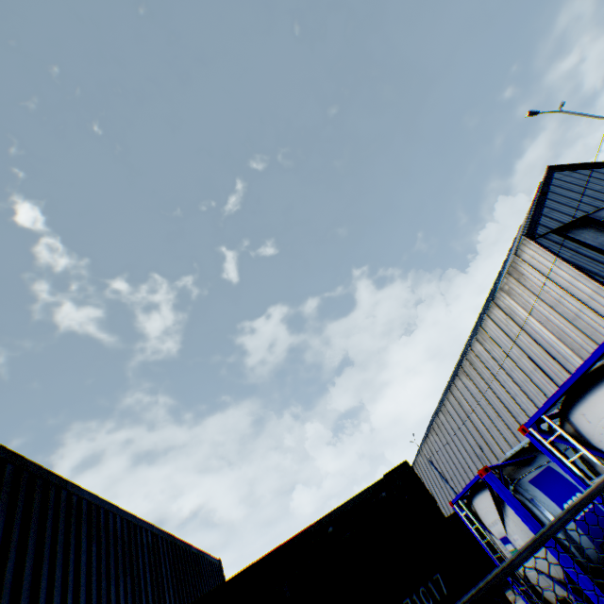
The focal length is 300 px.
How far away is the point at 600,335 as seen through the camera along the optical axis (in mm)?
16172

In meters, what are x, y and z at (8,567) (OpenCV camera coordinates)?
(-3.47, 3.15, 3.58)

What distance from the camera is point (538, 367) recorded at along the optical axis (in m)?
20.5

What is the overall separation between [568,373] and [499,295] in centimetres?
644

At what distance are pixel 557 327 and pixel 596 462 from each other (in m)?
18.0

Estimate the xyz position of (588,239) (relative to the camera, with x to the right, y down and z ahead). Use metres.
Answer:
(18.87, -4.13, 19.89)

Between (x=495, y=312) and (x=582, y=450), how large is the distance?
21.4 m

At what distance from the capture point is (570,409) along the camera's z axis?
15.8 ft

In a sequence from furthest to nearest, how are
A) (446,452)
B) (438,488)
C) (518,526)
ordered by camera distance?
1. (438,488)
2. (446,452)
3. (518,526)

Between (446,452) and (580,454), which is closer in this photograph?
(580,454)

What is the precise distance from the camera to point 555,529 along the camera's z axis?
2.11 meters

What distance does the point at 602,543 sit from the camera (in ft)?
20.2

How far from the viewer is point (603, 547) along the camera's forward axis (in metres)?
6.11

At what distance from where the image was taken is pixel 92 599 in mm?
4645

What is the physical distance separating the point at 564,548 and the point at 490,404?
23266 mm

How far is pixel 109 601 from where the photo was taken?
16.4ft

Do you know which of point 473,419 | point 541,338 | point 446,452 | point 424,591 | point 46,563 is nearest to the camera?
point 424,591

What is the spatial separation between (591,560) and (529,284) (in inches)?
693

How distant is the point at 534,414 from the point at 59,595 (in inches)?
302

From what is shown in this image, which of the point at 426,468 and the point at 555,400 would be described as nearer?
the point at 555,400

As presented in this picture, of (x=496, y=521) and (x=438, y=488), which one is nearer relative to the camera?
(x=496, y=521)

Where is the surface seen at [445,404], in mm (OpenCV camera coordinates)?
(16010, 11390, 33594)

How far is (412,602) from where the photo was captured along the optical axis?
2.06 meters
